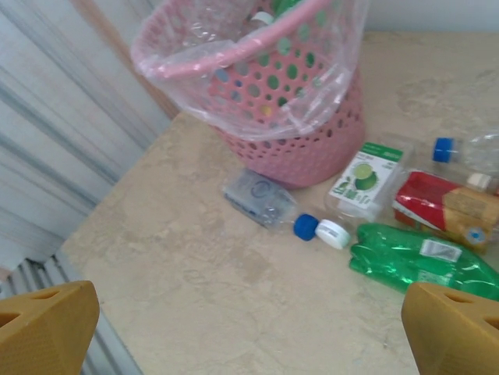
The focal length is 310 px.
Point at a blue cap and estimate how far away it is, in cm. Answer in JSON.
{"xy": [306, 226], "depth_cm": 37.9}
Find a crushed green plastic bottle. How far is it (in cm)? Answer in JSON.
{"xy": [399, 258], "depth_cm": 31.3}
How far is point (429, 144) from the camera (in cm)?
41.3
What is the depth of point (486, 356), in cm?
6.2
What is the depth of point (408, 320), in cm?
9.1
